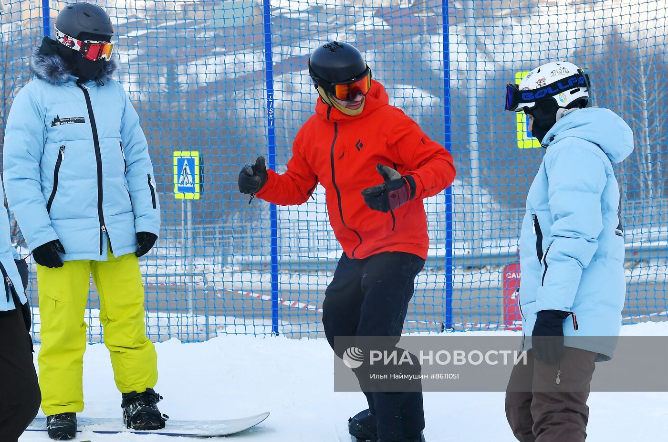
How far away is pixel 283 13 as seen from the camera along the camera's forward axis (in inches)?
452

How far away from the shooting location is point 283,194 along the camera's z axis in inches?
239

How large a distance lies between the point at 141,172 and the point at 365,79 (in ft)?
5.23

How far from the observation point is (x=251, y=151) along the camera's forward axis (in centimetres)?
1330

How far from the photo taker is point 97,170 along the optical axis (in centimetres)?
604

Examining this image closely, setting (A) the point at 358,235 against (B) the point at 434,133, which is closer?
(A) the point at 358,235

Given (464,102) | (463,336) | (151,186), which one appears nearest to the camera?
(151,186)

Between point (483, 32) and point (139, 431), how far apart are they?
8.05m

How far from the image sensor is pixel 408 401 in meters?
5.22

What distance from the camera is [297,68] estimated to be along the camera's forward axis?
11883 mm

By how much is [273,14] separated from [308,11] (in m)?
0.40

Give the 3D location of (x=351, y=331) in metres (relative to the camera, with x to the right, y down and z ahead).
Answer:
(0.08, 0.48, 5.58)

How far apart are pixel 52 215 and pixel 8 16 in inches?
224

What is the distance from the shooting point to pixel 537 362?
4191mm

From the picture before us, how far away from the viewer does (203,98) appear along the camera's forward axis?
12773 millimetres

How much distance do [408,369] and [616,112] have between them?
901cm

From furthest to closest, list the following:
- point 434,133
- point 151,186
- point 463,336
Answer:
point 434,133, point 463,336, point 151,186

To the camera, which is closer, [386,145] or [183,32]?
[386,145]

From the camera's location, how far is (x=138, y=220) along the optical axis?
632 cm

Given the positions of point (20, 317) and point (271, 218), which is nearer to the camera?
point (20, 317)

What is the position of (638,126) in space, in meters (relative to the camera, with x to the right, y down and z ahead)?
(4.08, -1.27, 17.30)

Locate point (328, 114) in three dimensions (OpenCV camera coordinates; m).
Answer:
(-0.02, -0.46, 5.62)

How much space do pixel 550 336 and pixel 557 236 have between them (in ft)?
1.04
